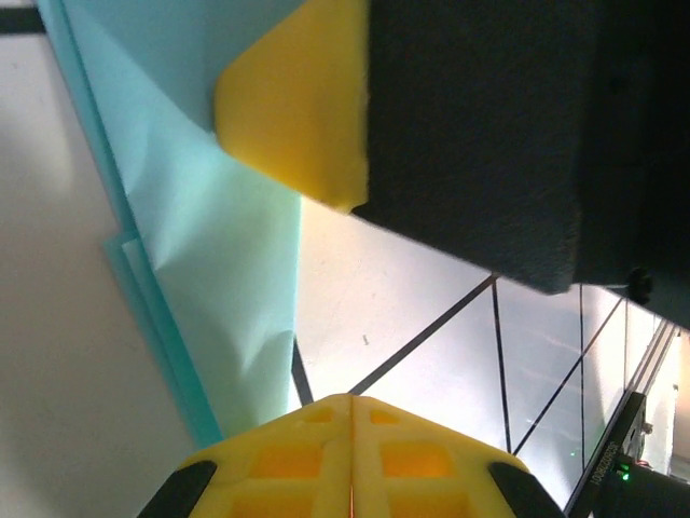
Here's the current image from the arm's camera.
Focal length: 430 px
### what depth is the spot at (x=577, y=213) at
0.063 m

### The spot at (x=569, y=381) or the spot at (x=492, y=405), farther from camera?
the spot at (x=569, y=381)

### Does the spot at (x=528, y=298) appear deeper in the image than the spot at (x=191, y=289)? Write 1 for yes and 0 for no.
1

### What's the camera's distance to the spot at (x=236, y=331)?
0.096 m

### Quick check: how far is the spot at (x=191, y=289) from the spot at (x=569, y=381)?
0.251 m

